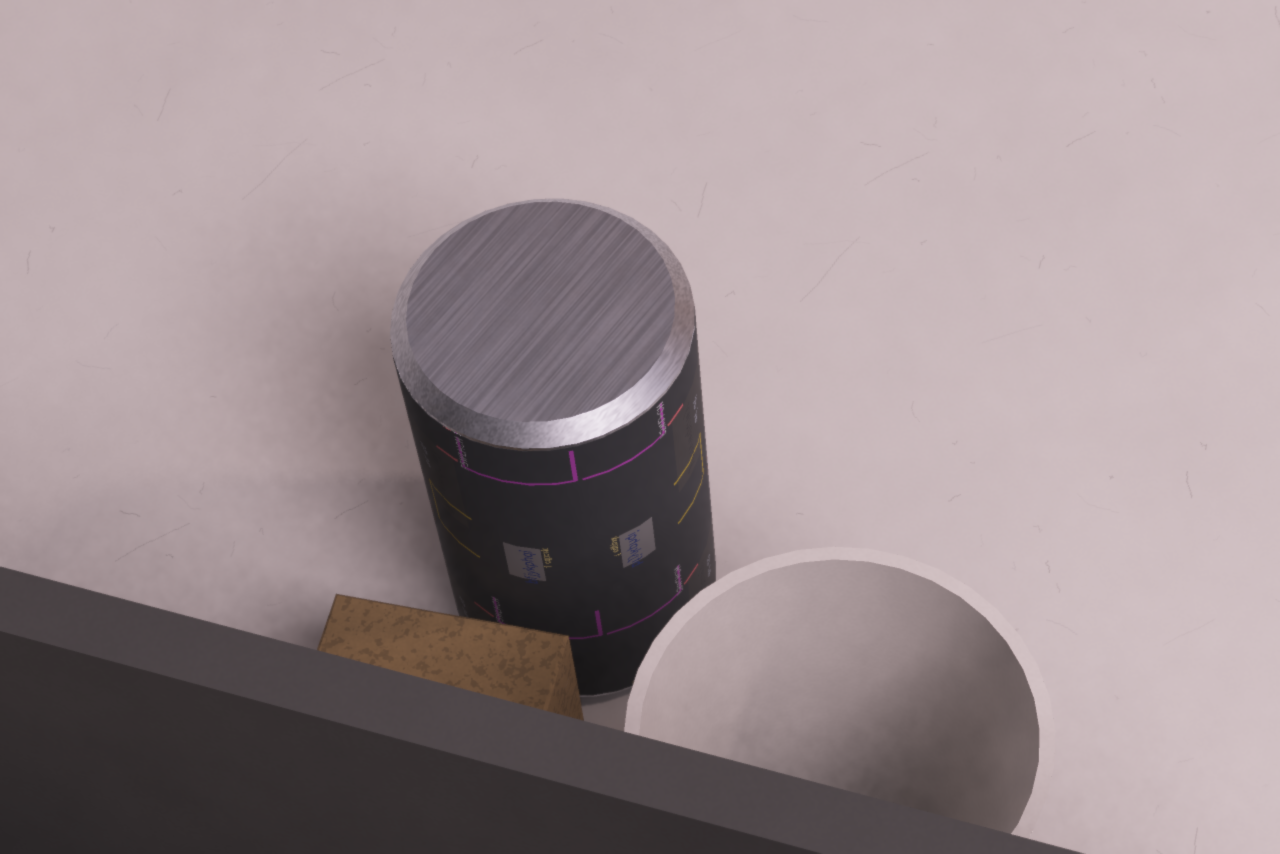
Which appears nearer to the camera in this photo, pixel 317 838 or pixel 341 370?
pixel 317 838

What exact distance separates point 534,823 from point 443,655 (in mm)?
195

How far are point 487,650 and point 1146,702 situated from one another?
163mm

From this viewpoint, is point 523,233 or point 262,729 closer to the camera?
point 262,729

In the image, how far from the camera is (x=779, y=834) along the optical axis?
0.39 m

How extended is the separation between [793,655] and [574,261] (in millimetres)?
97

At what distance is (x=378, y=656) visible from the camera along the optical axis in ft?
1.98

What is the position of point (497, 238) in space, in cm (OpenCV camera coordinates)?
(-3.1, -4.1, 57.3)

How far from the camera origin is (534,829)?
41.3 centimetres

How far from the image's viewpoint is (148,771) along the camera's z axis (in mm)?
446

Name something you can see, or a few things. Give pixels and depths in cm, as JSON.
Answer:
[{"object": "can", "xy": [560, 426], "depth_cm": 54.7}]

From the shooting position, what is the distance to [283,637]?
662 mm

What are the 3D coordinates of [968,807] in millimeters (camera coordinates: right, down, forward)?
(72, 83, 571)

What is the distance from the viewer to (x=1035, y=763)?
510mm

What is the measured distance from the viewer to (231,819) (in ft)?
1.49

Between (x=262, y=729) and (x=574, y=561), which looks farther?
(x=574, y=561)

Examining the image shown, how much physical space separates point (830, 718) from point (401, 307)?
0.13 meters

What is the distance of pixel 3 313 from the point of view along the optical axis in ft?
2.38
